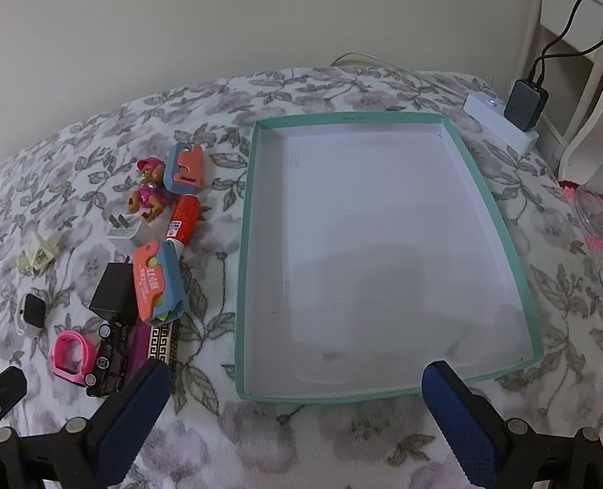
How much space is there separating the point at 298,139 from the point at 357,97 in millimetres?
134

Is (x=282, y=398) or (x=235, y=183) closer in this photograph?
(x=282, y=398)

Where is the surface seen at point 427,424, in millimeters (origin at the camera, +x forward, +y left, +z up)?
(176, -92, -127)

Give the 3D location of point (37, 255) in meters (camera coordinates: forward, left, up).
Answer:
(0.275, 0.334, -0.005)

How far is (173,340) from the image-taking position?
0.725 ft

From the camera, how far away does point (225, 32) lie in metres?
0.432

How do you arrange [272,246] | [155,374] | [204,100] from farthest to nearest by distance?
1. [204,100]
2. [272,246]
3. [155,374]

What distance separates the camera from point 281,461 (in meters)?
0.172

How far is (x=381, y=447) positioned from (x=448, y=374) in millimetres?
128

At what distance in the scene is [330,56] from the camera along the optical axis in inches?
18.85

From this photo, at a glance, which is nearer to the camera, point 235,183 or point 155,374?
point 155,374

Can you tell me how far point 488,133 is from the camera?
1.141 ft

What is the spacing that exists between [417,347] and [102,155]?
0.507m

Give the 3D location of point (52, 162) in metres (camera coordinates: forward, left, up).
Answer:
(0.430, 0.482, 0.175)

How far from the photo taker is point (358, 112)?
1.072ft

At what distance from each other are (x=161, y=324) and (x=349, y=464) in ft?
0.587

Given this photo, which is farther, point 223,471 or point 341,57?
point 341,57

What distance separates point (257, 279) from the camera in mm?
251

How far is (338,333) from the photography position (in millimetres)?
220

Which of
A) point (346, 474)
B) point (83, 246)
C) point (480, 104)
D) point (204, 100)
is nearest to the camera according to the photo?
point (346, 474)

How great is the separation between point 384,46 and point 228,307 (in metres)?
0.514

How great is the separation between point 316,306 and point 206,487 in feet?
0.550

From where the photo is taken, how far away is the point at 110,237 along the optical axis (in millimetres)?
247
